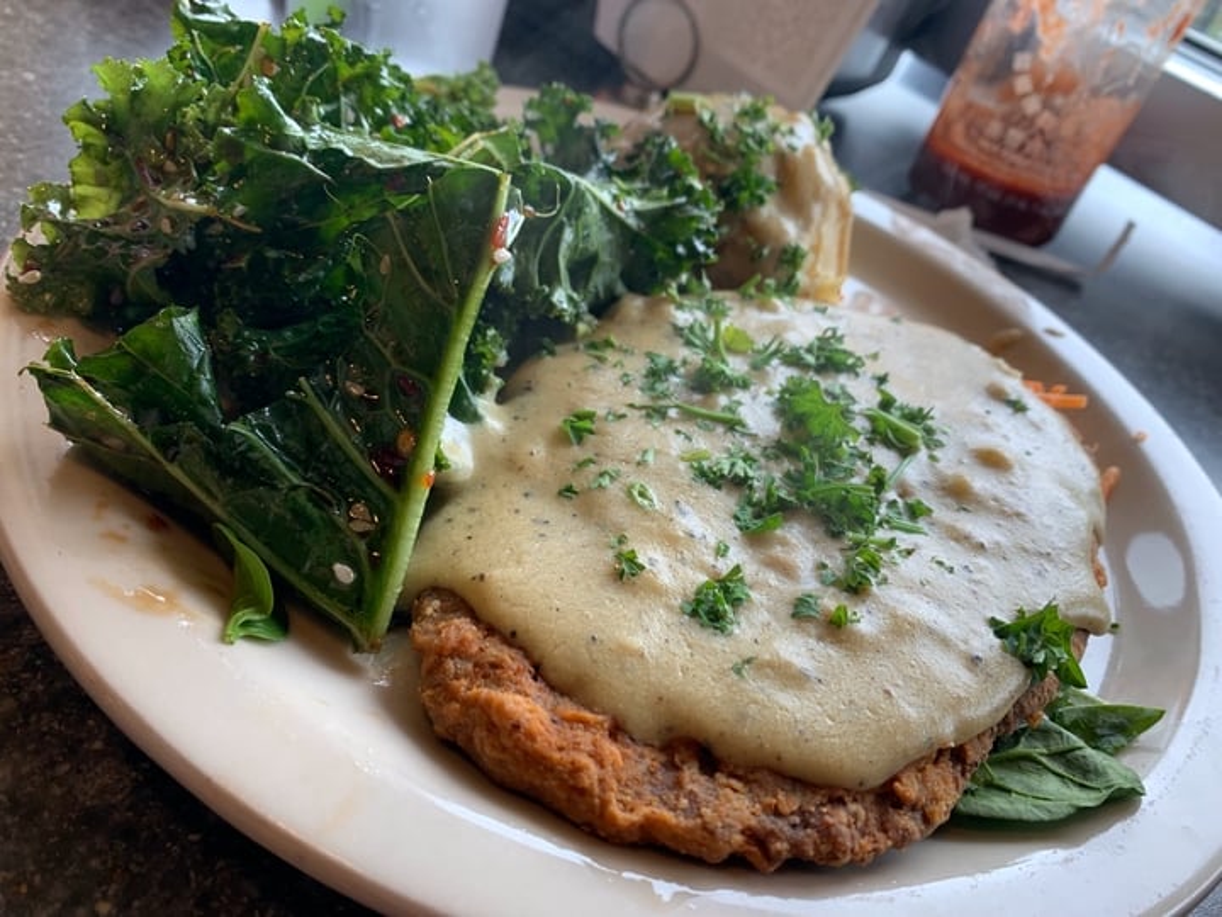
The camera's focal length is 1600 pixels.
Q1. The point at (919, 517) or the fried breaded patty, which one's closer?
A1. the fried breaded patty

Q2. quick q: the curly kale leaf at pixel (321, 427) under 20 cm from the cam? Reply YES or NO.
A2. NO

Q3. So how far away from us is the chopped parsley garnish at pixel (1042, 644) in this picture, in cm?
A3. 34.3 cm

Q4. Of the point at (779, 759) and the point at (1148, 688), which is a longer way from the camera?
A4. the point at (1148, 688)

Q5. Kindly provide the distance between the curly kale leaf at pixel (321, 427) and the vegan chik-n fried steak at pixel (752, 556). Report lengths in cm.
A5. 9.6 cm

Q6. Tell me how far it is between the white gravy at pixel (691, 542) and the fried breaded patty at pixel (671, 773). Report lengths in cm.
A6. 5.4 cm

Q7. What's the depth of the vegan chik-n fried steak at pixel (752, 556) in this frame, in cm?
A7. 34.7 cm

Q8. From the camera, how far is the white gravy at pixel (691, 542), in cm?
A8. 34.4 cm

